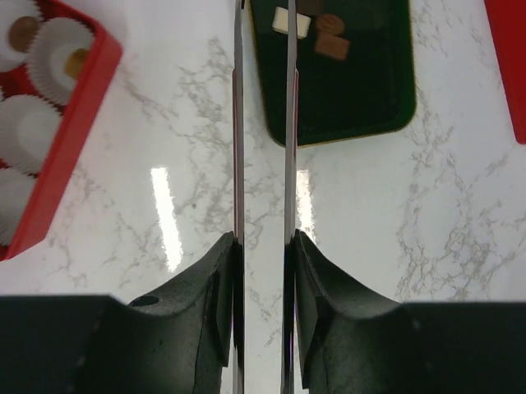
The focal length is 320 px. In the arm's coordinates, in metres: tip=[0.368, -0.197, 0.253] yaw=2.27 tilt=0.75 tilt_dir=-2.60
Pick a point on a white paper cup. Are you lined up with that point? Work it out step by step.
White paper cup: pixel (15, 57)
Where the gripper would land if lowered straight down: (238, 187)
Gap right in the picture ≈ -0.215 m
Gap up in the picture ≈ 0.134 m
Picture right, in the arm's axes = (cos(yaw), sin(yaw)) = (cos(2.27), sin(2.27)) = (-0.644, 0.765)
Picture up, in the arm's axes = (-sin(yaw), cos(yaw)) = (-0.765, -0.644)
Move = gap right × picture right + gap up × picture up = -0.215 × (-0.644, 0.765) + 0.134 × (-0.765, -0.644) = (0.036, -0.251) m
New position = tip + move = (0.368, -0.197) + (0.036, -0.251) = (0.404, -0.448) m
Length of the move = √(0.036² + (-0.251)²) = 0.254 m
Lined up (within 0.02 m)? 0.254 ≥ 0.02, so no
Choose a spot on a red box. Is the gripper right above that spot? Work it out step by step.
Red box: pixel (79, 112)
Where the gripper would land if lowered straight down: (238, 187)
Gap right in the picture ≈ -0.155 m
Gap up in the picture ≈ 0.080 m
Picture right, in the arm's axes = (cos(yaw), sin(yaw)) = (cos(2.27), sin(2.27)) = (-0.644, 0.765)
Picture up, in the arm's axes = (-sin(yaw), cos(yaw)) = (-0.765, -0.644)
Move = gap right × picture right + gap up × picture up = -0.155 × (-0.644, 0.765) + 0.080 × (-0.765, -0.644) = (0.039, -0.170) m
New position = tip + move = (0.368, -0.197) + (0.039, -0.170) = (0.407, -0.367) m
Length of the move = √(0.039² + (-0.170)²) = 0.174 m
Lined up (within 0.02 m)? 0.174 ≥ 0.02, so no
